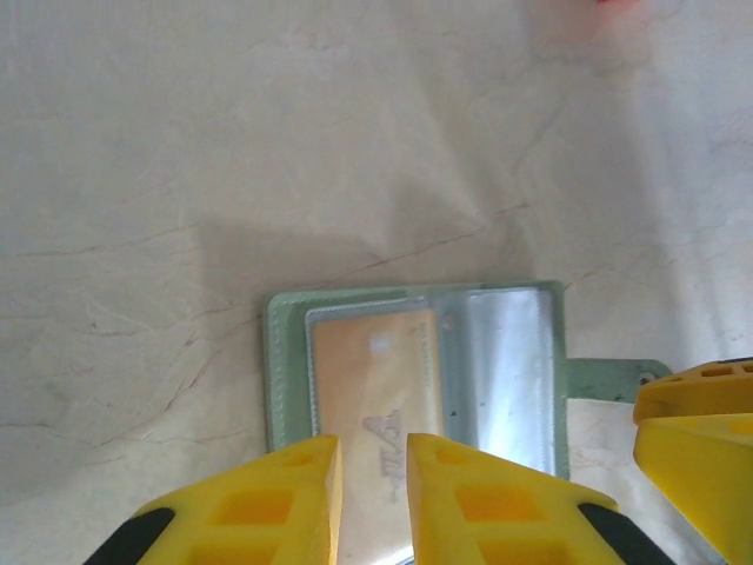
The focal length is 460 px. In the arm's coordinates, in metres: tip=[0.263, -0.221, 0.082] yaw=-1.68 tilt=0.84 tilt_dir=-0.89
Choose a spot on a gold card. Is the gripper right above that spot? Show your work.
Gold card: pixel (377, 377)
Going straight down, the gripper lands at: (245, 415)
Offset right in the image ≈ 0.045 m
Offset up in the image ≈ 0.009 m
Image right, in the arm's axes = (cos(yaw), sin(yaw)) = (cos(-1.68), sin(-1.68)) = (-0.109, -0.994)
Image up, in the arm's axes = (-sin(yaw), cos(yaw)) = (0.994, -0.109)
Move = offset right × image right + offset up × image up = 0.045 × (-0.109, -0.994) + 0.009 × (0.994, -0.109) = (0.004, -0.046) m
New position = tip + move = (0.263, -0.221) + (0.004, -0.046) = (0.267, -0.267) m
Length of the move = √(0.004² + (-0.046)²) = 0.046 m
Lined up (within 0.02 m)? 0.046 ≥ 0.02, so no
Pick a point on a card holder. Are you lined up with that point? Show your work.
Card holder: pixel (494, 354)
Going straight down, the gripper lands at: (245, 415)
Offset right in the image ≈ 0.105 m
Offset up in the image ≈ 0.016 m
Image right, in the arm's axes = (cos(yaw), sin(yaw)) = (cos(-1.68), sin(-1.68)) = (-0.109, -0.994)
Image up, in the arm's axes = (-sin(yaw), cos(yaw)) = (0.994, -0.109)
Move = offset right × image right + offset up × image up = 0.105 × (-0.109, -0.994) + 0.016 × (0.994, -0.109) = (0.004, -0.106) m
New position = tip + move = (0.263, -0.221) + (0.004, -0.106) = (0.267, -0.327) m
Length of the move = √(0.004² + (-0.106)²) = 0.106 m
Lined up (within 0.02 m)? 0.106 ≥ 0.02, so no
